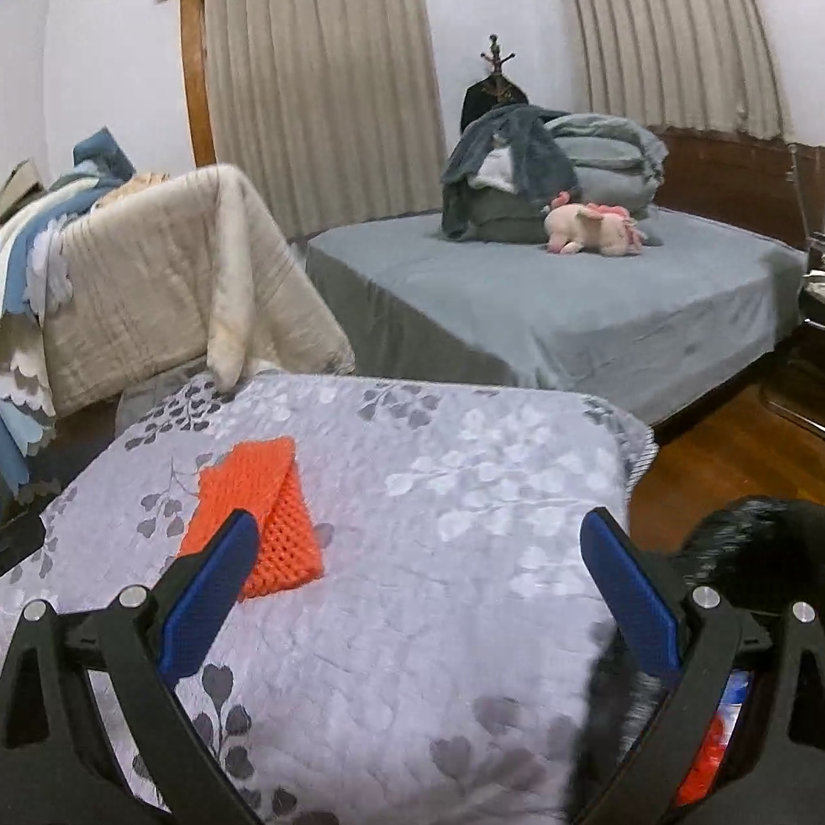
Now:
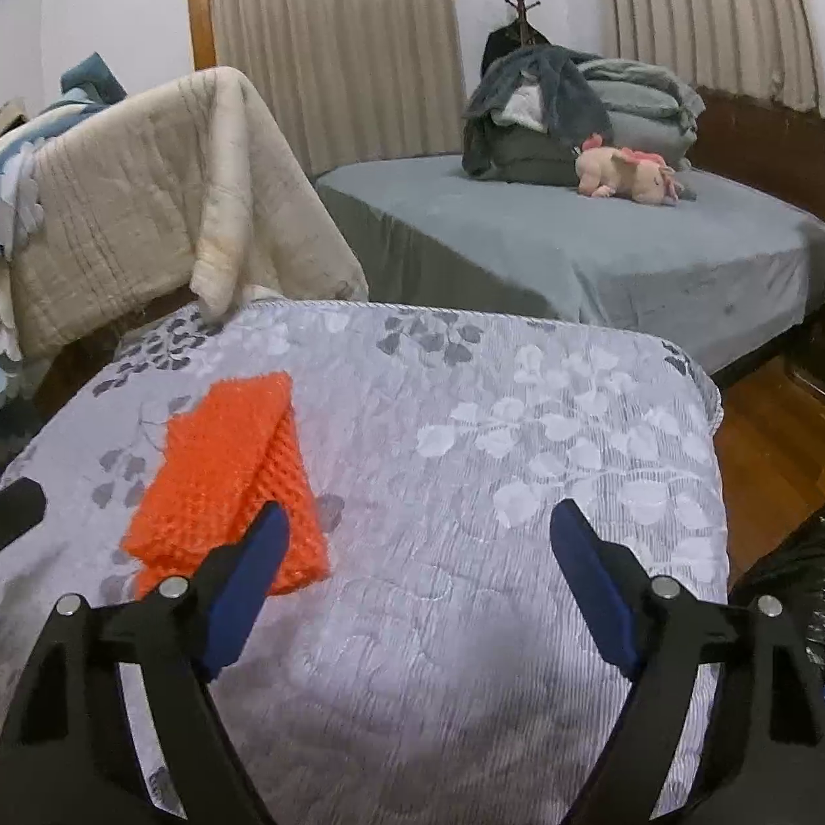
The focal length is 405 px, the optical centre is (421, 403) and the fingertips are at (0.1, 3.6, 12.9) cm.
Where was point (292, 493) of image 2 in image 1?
[297, 521]
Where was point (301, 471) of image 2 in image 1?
[304, 507]
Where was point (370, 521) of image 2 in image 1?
[352, 539]
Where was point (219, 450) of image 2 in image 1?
[243, 493]
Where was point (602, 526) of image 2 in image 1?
[513, 539]
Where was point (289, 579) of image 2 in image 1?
[297, 576]
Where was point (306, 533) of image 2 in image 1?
[308, 546]
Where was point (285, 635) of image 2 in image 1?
[293, 615]
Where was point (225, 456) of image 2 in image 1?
[248, 498]
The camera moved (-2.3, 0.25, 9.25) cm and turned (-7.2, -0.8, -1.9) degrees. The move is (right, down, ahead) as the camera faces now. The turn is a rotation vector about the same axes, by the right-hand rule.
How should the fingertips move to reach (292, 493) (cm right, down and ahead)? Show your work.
Same point in image 1: (297, 521)
Lens distortion: too large to triangulate
Depth by eye ≈ 18.8 cm
Right of the camera ≈ -6.3 cm
Down from the camera ≈ 4.5 cm
From the fingertips = (right, down, depth) - fingertips = (-6.3, 4.5, 18.8) - (0.1, 3.6, 12.9) = (-6.4, 0.9, 5.9) cm
Is that point where the fingertips would close? no
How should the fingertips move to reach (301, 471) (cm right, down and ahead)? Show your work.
Same point in image 1: (304, 507)
Lens distortion: too large to triangulate
Depth by eye ≈ 20.5 cm
Right of the camera ≈ -6.3 cm
Down from the camera ≈ 3.6 cm
From the fingertips = (right, down, depth) - fingertips = (-6.3, 3.6, 20.5) - (0.1, 3.6, 12.9) = (-6.4, 0.0, 7.6) cm
Is that point where the fingertips would close? no
